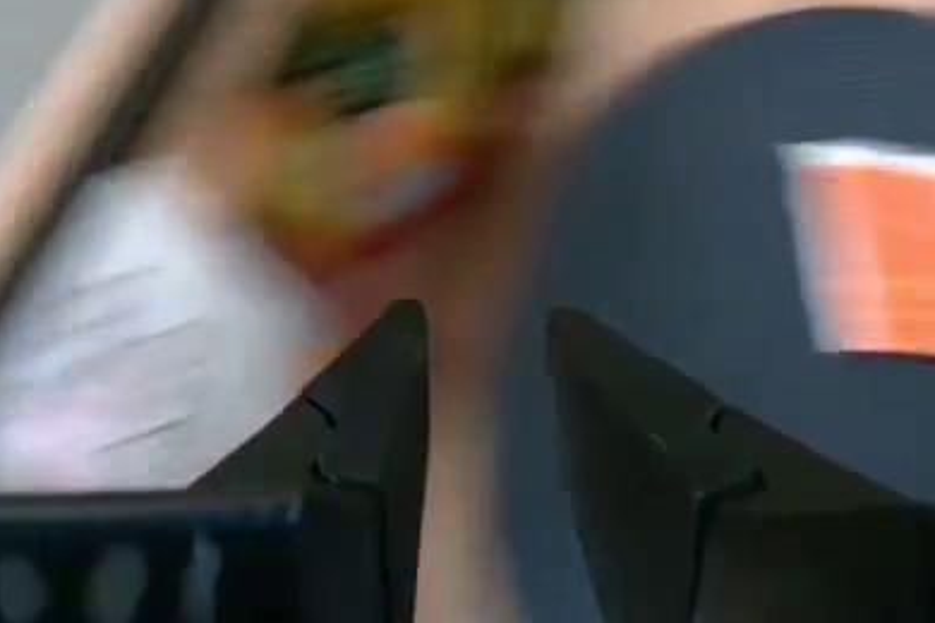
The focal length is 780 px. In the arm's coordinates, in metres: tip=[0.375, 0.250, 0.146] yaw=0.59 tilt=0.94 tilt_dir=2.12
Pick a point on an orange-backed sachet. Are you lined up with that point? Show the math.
Orange-backed sachet: at (926, 281)
Spot straight below the gripper: (443, 522)
Gap right in the image ≈ 0.165 m
Gap up in the image ≈ 0.076 m
Image right, in the arm's axes = (cos(yaw), sin(yaw)) = (cos(0.59), sin(0.59)) = (0.831, 0.556)
Image up, in the arm's axes = (-sin(yaw), cos(yaw)) = (-0.556, 0.831)
Move = gap right · image right + gap up · image up = 0.165 · (0.831, 0.556) + 0.076 · (-0.556, 0.831) = (0.095, 0.155) m
New position = tip + move = (0.375, 0.250) + (0.095, 0.155) = (0.470, 0.405) m
Length of the move = √(0.095² + 0.155²) = 0.182 m
Lined up (within 0.02 m)? 0.182 ≥ 0.02, so no
